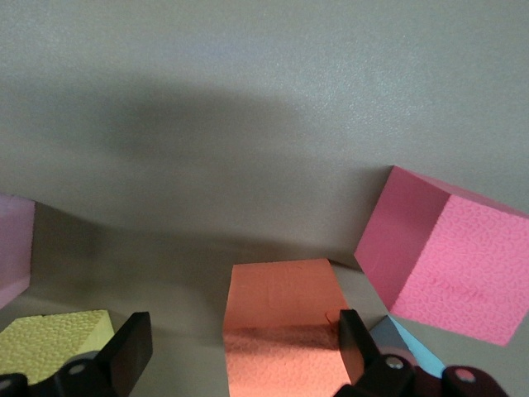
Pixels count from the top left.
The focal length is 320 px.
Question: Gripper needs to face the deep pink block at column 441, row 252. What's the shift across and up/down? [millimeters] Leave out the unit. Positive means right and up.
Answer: (+83, +41)

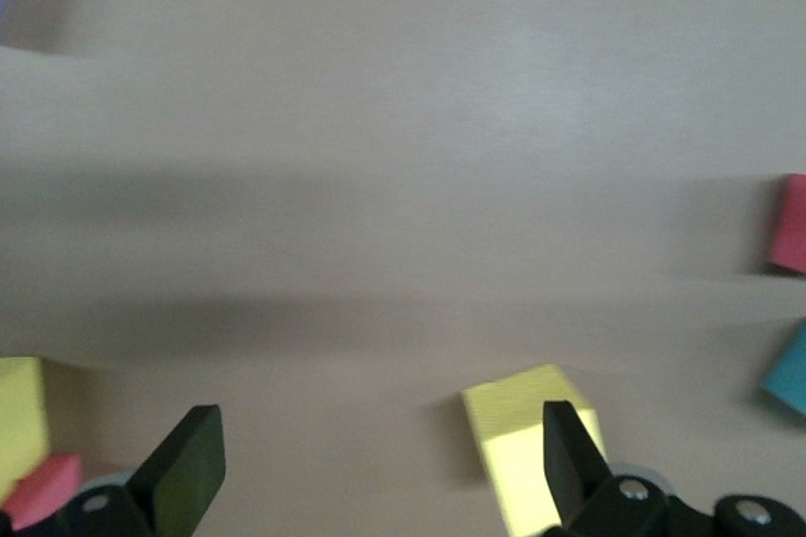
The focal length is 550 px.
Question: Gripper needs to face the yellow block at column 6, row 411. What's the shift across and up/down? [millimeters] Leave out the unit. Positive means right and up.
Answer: (-209, -60)

